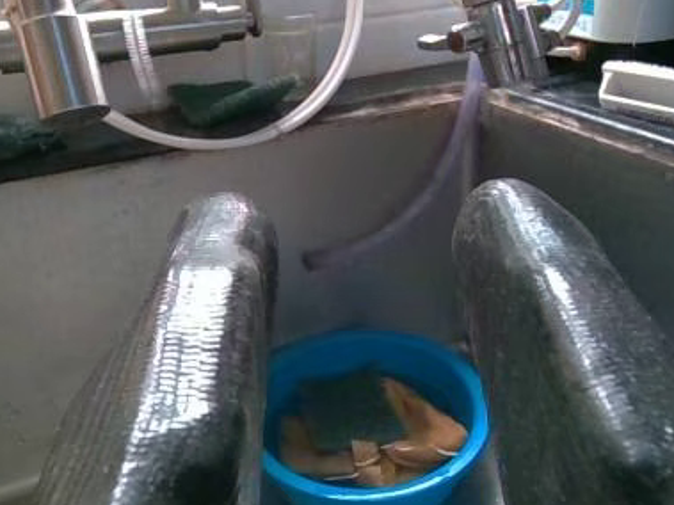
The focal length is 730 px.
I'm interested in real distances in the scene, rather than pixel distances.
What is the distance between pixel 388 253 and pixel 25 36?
34.8cm

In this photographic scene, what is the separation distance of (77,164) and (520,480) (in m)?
0.39

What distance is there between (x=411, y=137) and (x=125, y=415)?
46.1 cm

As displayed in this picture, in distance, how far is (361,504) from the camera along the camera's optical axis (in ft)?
1.33

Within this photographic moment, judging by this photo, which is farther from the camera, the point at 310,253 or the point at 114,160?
the point at 310,253

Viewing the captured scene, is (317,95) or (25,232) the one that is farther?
(317,95)

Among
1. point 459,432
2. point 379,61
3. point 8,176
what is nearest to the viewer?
point 8,176

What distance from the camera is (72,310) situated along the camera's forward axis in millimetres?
445

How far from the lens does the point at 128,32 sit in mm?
382

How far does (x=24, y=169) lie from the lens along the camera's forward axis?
0.40 meters

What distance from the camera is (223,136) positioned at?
0.44m

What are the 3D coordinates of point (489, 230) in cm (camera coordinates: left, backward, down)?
(-1.9, -8.9, -0.3)

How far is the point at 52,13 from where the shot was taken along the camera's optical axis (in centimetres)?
21.7

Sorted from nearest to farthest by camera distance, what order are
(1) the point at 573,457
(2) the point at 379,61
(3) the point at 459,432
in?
(1) the point at 573,457 → (3) the point at 459,432 → (2) the point at 379,61

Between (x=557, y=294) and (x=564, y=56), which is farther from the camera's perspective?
(x=564, y=56)

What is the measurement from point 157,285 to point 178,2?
0.39m

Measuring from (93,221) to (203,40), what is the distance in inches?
5.20

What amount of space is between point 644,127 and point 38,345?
15.21 inches

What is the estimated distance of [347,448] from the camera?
46.0 centimetres

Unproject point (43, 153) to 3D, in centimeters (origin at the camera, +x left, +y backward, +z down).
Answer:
(17.6, -41.1, -6.0)

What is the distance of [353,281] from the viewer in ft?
1.73

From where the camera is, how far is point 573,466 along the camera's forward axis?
0.210 ft

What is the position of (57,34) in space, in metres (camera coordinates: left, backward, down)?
(0.090, -0.217, -0.070)
